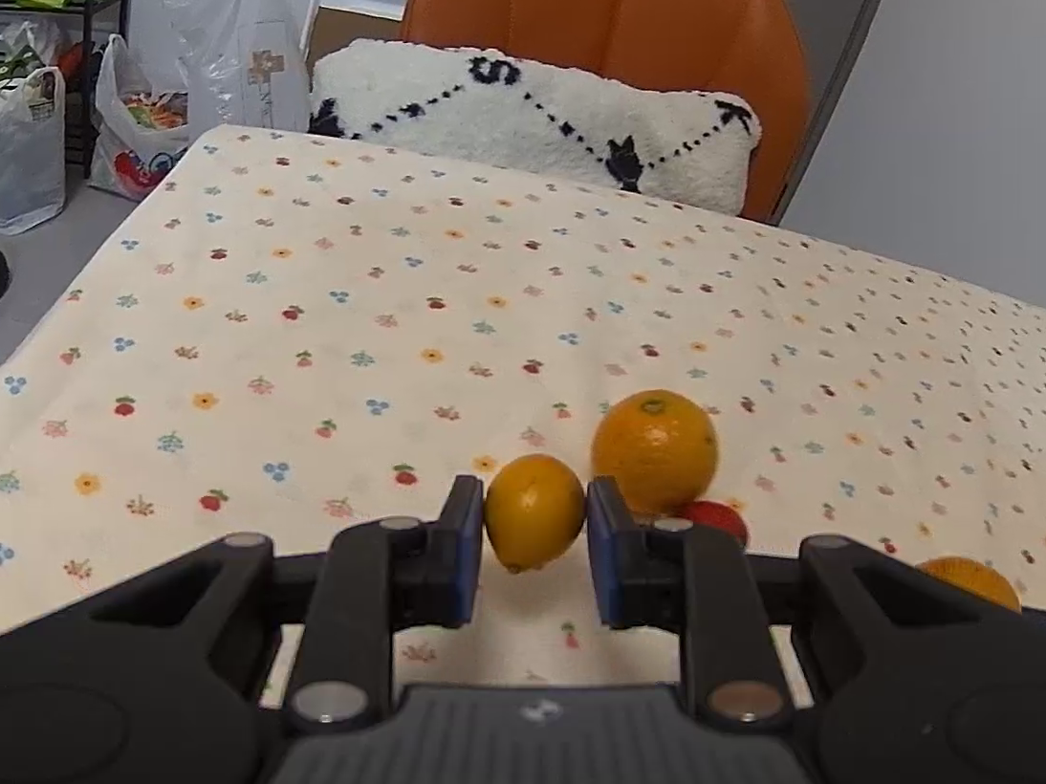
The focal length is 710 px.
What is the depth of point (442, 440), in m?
0.219
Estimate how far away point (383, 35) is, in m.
1.565
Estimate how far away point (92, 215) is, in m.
1.408
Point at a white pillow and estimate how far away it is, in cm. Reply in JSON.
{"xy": [487, 107], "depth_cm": 63.0}
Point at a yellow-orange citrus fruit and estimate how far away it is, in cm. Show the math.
Location: (656, 444)
Edges: (612, 407), (702, 494)
Apparent size = sqrt((702 - 612)^2 + (494 - 407)^2) = 125 px
Actual size ≈ 3.8 cm
Distance = focal length * actual size / apparent size = 710 * 3.8 / 125 = 21.6 cm
